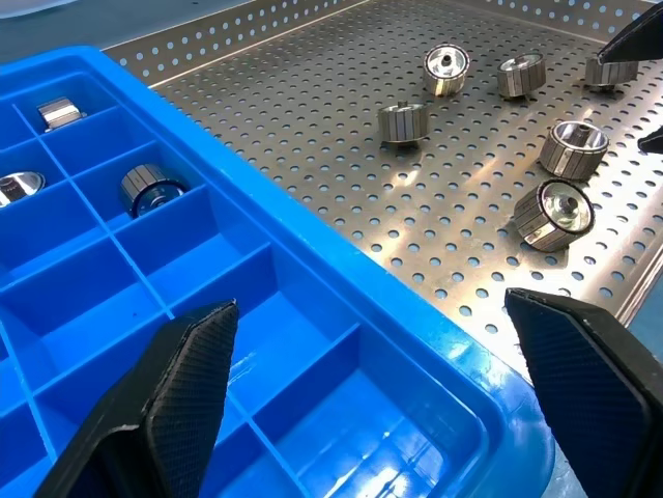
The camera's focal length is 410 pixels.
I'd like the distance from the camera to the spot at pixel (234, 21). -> 44.9 centimetres
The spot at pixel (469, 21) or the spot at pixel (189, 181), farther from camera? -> The spot at pixel (469, 21)
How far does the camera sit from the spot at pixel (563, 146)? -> 28.6 centimetres
